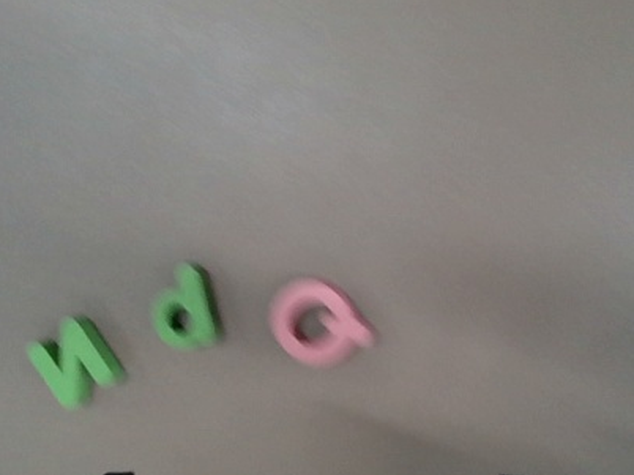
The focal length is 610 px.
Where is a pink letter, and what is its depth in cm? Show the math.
Pixel: (347, 333)
Edge pixels: (287, 286), (343, 360)
Size in pixels = sqrt((343 - 287)**2 + (360 - 286)**2) = 93 px
Real size ~ 3.7 cm
Depth = focal length * real size / size in pixels = 610 * 3.7 / 93 = 24.3 cm
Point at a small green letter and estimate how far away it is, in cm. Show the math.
Pixel: (183, 311)
Edge pixels: (175, 270), (191, 347)
Size in pixels = sqrt((191 - 175)**2 + (347 - 270)**2) = 79 px
Real size ~ 3.3 cm
Depth = focal length * real size / size in pixels = 610 * 3.3 / 79 = 25.5 cm
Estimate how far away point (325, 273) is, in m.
0.247
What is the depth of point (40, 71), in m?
0.251
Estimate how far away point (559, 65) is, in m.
0.224
